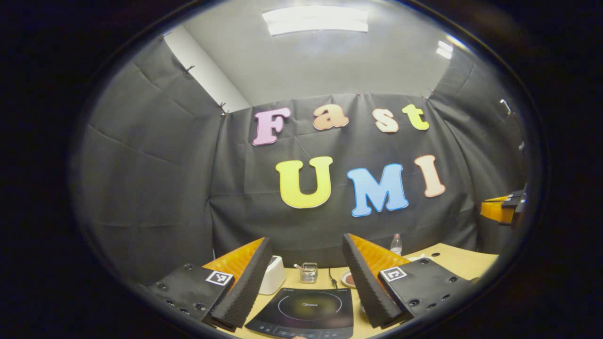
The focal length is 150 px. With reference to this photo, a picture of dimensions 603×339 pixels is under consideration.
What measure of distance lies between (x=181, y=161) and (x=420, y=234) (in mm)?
1613

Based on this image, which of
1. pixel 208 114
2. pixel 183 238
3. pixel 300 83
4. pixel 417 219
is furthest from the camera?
pixel 300 83

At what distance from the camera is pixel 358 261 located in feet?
0.285

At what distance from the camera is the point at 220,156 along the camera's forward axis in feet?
3.459

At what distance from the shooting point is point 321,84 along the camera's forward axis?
2157mm

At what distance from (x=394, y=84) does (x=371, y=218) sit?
2642 mm

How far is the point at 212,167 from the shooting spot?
3.362 feet

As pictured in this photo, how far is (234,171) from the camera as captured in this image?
1012mm

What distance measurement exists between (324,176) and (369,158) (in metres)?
0.322

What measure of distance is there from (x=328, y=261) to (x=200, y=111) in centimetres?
155.4

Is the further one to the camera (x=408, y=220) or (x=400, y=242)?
(x=408, y=220)

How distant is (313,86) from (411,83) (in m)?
1.871

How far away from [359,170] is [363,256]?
0.852m

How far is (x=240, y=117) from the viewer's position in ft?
4.044

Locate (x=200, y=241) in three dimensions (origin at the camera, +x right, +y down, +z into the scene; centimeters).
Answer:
(-61.5, 49.1, 67.2)

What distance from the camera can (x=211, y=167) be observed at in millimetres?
1003

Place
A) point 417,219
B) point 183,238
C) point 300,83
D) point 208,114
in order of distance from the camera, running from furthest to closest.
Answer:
point 300,83 > point 208,114 > point 417,219 > point 183,238

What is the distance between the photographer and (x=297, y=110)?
115.7cm

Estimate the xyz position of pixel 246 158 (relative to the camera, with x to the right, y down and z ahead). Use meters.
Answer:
(-0.398, -0.105, 1.040)

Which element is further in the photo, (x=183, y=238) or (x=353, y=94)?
(x=353, y=94)

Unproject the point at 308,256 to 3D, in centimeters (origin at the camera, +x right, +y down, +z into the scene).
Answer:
(4.1, 57.4, 76.2)

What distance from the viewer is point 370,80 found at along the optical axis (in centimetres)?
192.4

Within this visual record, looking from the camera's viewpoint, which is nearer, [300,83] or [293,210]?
[293,210]
